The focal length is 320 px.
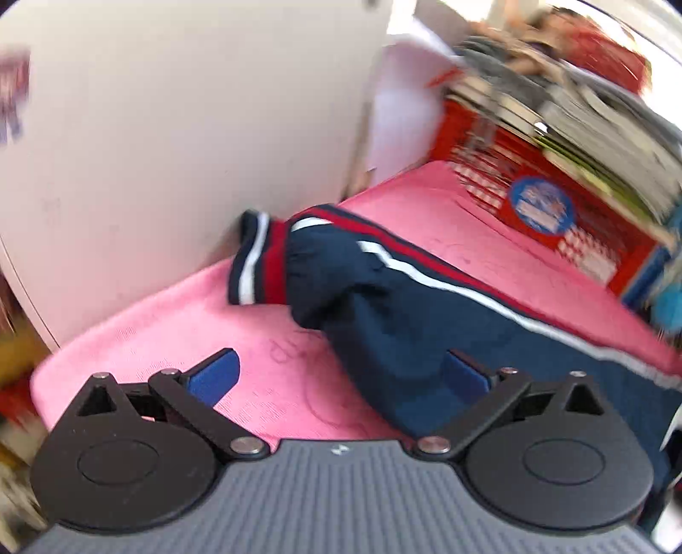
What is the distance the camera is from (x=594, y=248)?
1.144 feet

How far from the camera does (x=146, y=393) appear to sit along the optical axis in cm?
8.0

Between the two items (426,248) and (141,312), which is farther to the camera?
(426,248)

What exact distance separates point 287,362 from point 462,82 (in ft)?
1.308

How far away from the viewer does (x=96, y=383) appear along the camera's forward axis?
0.073 metres

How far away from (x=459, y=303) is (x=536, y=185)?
271 millimetres

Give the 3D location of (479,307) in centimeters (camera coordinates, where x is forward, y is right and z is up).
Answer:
(23.2, 10.6, -2.3)

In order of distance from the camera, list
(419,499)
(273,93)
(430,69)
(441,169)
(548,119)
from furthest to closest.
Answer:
(441,169) → (430,69) → (548,119) → (273,93) → (419,499)

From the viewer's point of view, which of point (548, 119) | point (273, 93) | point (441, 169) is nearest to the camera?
point (273, 93)

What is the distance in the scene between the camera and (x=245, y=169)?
20.0cm

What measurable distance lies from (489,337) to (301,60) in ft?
0.785

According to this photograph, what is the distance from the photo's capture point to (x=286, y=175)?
0.789ft

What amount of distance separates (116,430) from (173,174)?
14.4 cm

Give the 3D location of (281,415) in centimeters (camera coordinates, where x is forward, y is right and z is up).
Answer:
(15.0, -3.2, -7.1)

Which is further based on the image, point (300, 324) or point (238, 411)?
point (300, 324)

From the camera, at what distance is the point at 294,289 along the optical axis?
0.187 metres

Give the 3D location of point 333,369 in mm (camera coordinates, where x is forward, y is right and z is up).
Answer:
(179, -6, -53)

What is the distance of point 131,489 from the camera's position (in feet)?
0.126

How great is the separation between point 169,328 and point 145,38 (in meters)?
0.158

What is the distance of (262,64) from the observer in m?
0.156

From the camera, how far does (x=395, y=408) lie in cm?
15.6

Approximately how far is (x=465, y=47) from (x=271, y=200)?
14.44 inches

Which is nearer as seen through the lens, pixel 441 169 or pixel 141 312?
pixel 141 312
